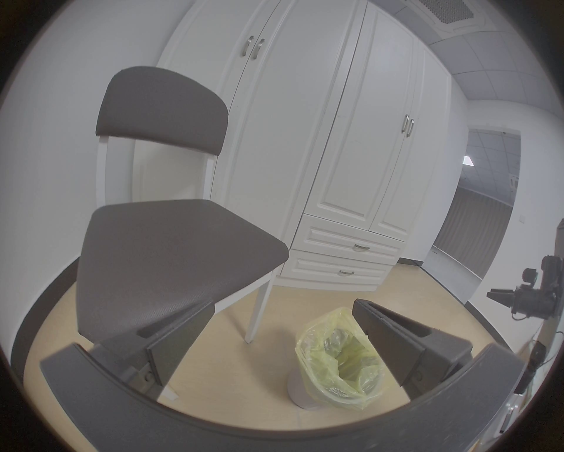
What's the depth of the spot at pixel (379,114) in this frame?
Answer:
52.2 cm
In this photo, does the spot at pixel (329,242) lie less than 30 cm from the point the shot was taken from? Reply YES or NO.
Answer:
NO
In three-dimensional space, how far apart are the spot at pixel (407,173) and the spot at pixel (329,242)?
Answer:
58.1 cm
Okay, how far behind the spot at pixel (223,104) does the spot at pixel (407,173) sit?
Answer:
25.6 cm
